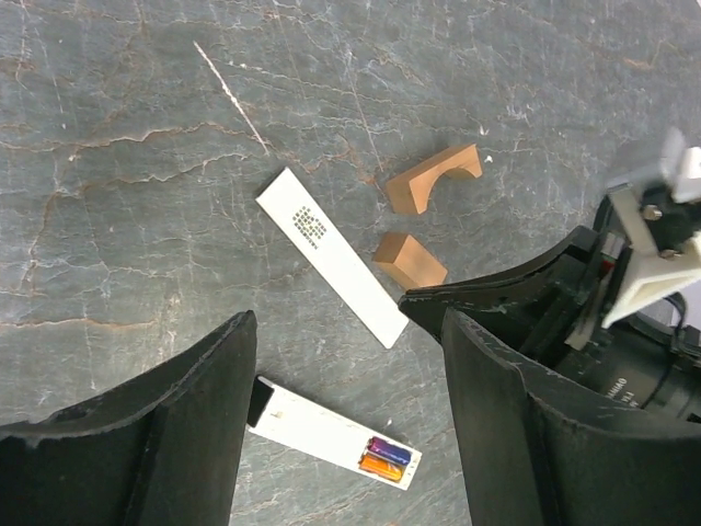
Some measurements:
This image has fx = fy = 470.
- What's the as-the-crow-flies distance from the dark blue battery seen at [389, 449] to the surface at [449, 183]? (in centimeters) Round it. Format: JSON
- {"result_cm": 21}
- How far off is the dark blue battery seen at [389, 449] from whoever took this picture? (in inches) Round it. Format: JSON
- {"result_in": 13}
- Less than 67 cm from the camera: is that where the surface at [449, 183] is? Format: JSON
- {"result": true}
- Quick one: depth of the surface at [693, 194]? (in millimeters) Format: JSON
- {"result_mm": 161}
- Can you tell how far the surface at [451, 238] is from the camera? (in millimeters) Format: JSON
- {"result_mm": 385}
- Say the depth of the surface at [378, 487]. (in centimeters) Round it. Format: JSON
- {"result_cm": 36}
